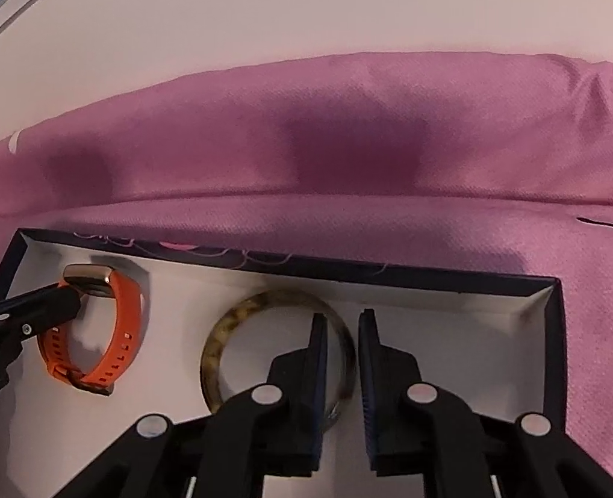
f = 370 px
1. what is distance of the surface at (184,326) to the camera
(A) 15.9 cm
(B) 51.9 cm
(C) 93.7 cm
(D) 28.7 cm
A
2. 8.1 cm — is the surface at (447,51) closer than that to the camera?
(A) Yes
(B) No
B
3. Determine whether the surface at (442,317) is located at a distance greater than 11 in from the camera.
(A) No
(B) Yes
A
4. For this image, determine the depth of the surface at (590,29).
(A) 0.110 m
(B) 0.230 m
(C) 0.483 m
A
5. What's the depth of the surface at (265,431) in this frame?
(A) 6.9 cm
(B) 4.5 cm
A
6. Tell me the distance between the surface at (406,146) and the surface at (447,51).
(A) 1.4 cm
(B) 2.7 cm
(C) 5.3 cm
C
